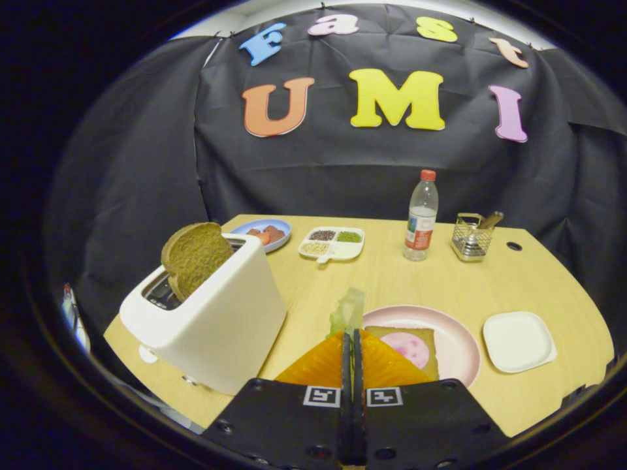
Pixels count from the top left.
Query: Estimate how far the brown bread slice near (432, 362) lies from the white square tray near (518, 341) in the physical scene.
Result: Best guess: 17.6 centimetres.
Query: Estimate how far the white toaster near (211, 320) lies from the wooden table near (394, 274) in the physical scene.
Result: Best guess: 36.8 centimetres.
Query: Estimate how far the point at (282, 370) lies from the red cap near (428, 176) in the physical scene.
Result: Best guess: 47.7 centimetres.
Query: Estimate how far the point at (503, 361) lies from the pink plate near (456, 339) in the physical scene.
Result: Best guess: 9.9 centimetres.
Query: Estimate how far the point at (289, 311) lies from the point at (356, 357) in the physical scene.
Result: Best guess: 27.7 centimetres.
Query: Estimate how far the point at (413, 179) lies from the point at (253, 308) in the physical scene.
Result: Best guess: 74.3 centimetres.
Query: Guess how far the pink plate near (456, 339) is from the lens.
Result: About 21.5 centimetres from the camera.
